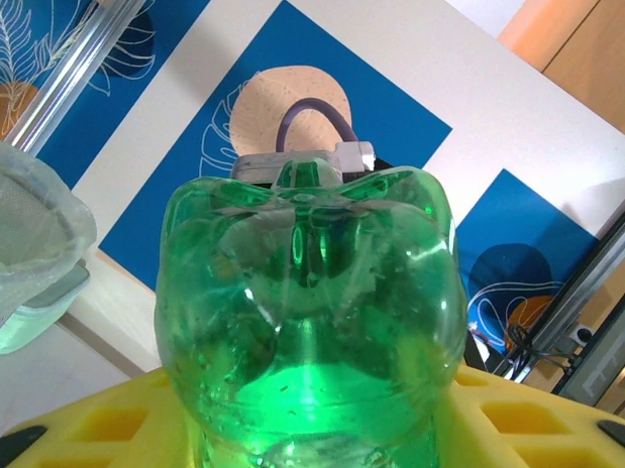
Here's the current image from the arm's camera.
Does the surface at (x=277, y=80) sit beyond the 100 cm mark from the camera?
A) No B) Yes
A) No
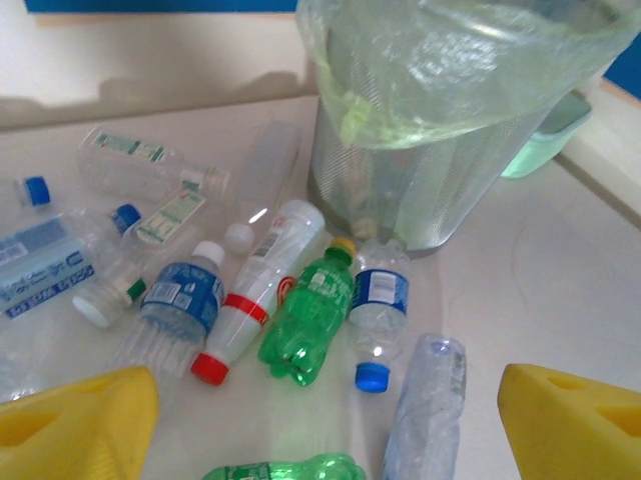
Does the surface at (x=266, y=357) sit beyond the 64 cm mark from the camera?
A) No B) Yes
A) No
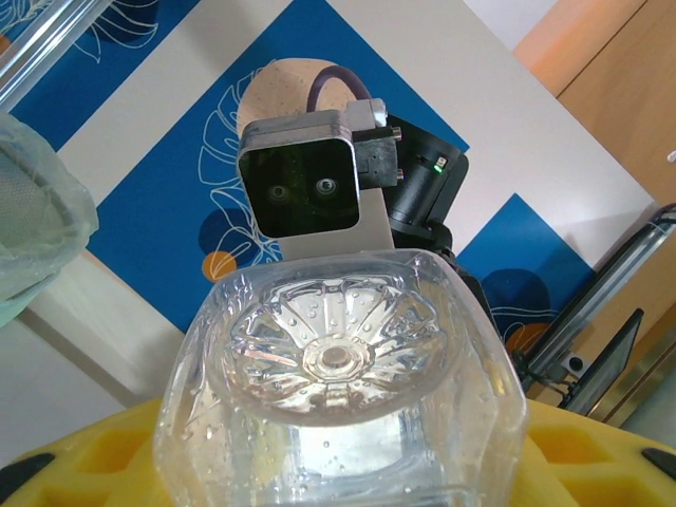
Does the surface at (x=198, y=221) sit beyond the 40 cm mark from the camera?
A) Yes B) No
A) Yes
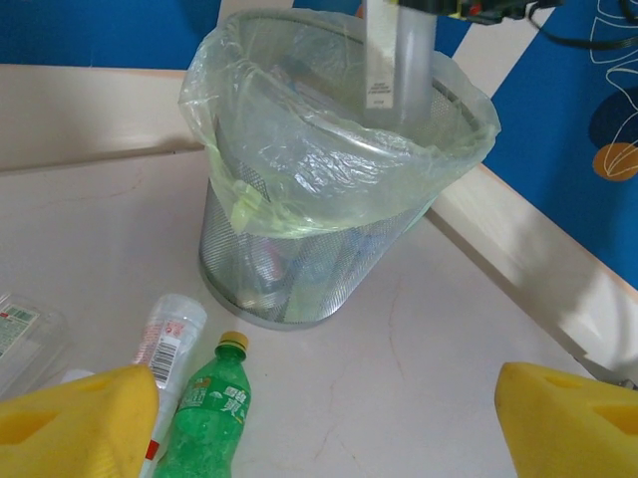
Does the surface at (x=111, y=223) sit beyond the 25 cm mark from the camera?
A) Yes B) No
A) Yes
